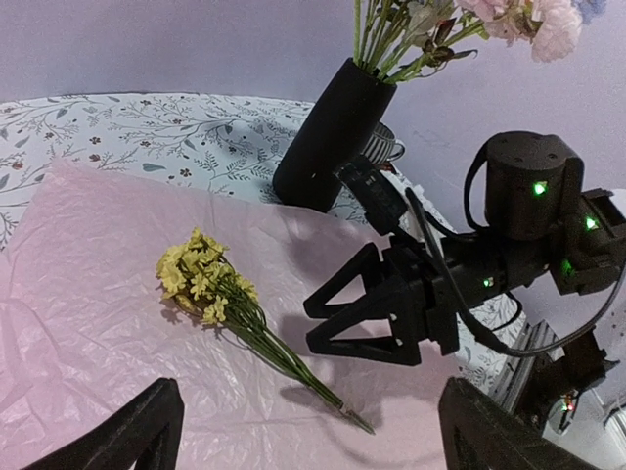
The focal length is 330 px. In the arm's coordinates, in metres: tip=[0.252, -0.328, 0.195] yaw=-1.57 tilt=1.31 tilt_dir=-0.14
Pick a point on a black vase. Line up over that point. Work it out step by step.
Black vase: at (337, 127)
Spot straight below the gripper: (203, 459)
Gap right in the image ~ 0.060 m
Gap up in the image ~ 0.338 m
Image right, in the arm's axes = (cos(yaw), sin(yaw)) = (cos(-1.57), sin(-1.57)) = (0.001, -1.000)
Image up, in the arm's axes = (-sin(yaw), cos(yaw)) = (1.000, 0.001)
Move = gap right * image right + gap up * image up = 0.060 * (0.001, -1.000) + 0.338 * (1.000, 0.001) = (0.338, -0.060) m
Goal = tip + move = (0.252, -0.328) + (0.338, -0.060) = (0.590, -0.388) m
Length of the move = sqrt(0.338**2 + (-0.060)**2) = 0.343 m
Lined up before moving (within 0.02 m)? 0.343 >= 0.02, so no
